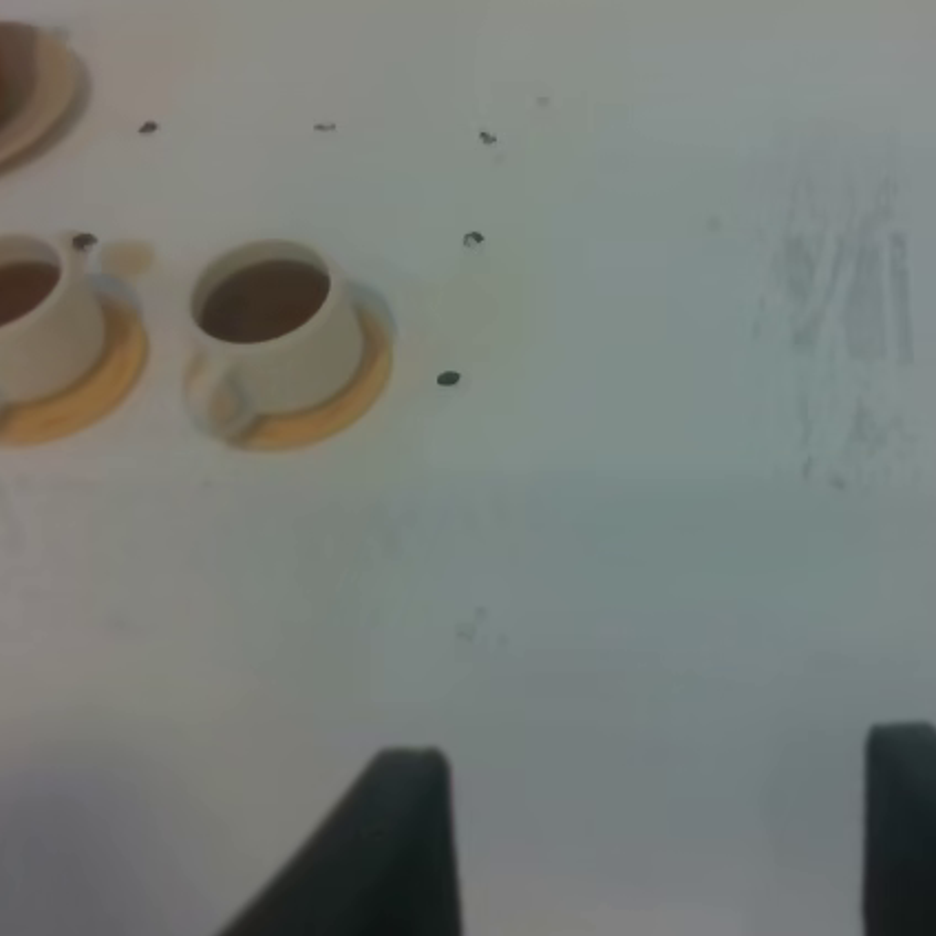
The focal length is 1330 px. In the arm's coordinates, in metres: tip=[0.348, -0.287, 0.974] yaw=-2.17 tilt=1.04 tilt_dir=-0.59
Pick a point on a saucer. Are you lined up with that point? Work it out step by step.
Saucer: pixel (69, 411)
Spot straight below the gripper: below the picture
Offset right in the picture ≈ -0.193 m
Offset up in the picture ≈ 0.256 m
Picture right, in the arm's axes = (cos(yaw), sin(yaw)) = (cos(-2.17), sin(-2.17)) = (-0.564, -0.826)
Picture up, in the arm's axes = (-sin(yaw), cos(yaw)) = (0.826, -0.564)
Move = offset right × picture right + offset up × picture up = -0.193 × (-0.564, -0.826) + 0.256 × (0.826, -0.564) = (0.320, 0.015) m
New position = tip + move = (0.348, -0.287) + (0.320, 0.015) = (0.668, -0.272) m
Distance to move = √(0.320² + 0.015²) = 0.320 m
Lined up (within 0.02 m)? 0.320 ≥ 0.02, so no
